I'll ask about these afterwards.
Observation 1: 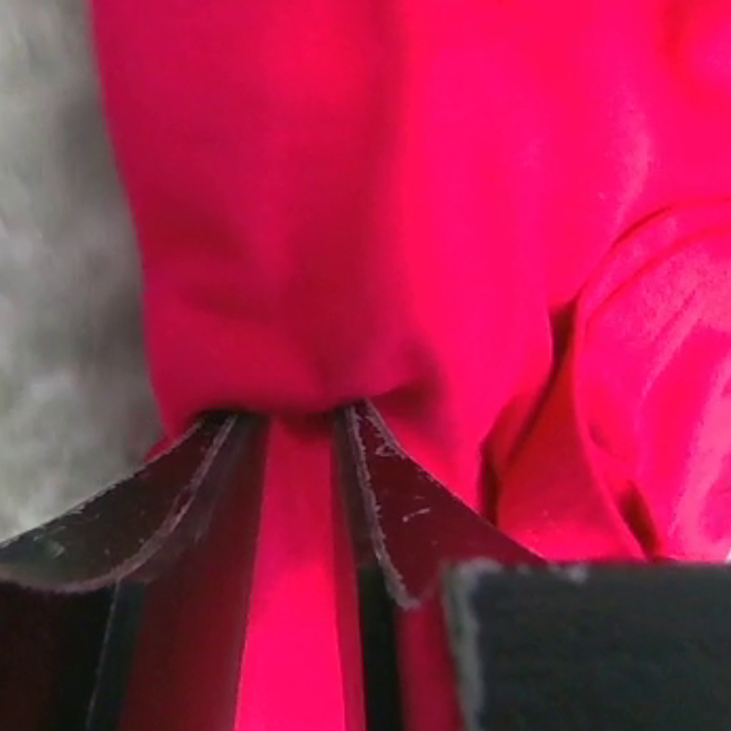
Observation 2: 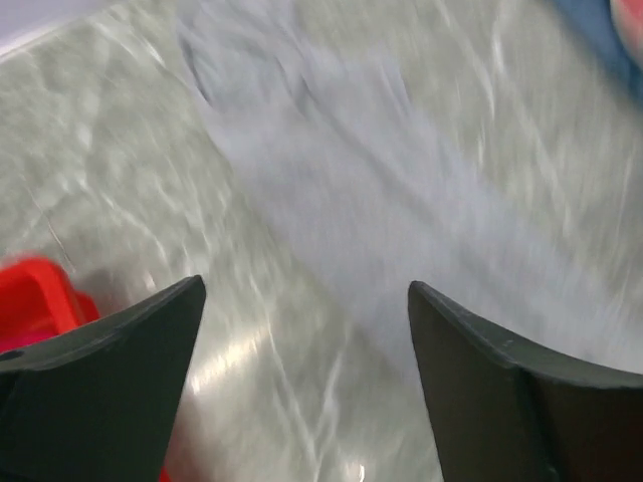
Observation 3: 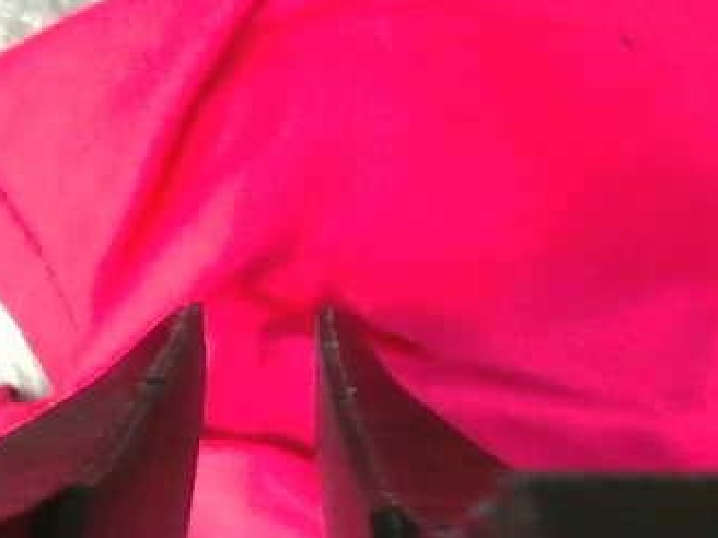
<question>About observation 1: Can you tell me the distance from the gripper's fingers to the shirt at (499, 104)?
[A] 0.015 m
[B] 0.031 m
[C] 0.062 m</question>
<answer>[C]</answer>
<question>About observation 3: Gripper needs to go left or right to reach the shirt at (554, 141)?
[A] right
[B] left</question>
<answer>[A]</answer>
